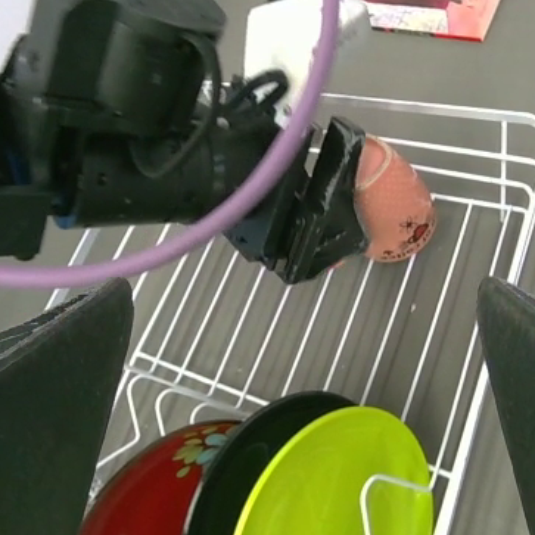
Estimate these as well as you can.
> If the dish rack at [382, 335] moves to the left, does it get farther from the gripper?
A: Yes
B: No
B
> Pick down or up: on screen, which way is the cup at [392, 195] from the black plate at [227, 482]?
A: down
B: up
B
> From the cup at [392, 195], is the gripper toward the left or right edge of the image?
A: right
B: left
B
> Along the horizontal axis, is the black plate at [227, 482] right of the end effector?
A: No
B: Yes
A
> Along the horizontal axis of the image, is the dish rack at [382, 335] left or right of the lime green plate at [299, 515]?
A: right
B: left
A
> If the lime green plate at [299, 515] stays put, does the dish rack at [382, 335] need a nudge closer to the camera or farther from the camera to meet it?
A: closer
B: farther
A
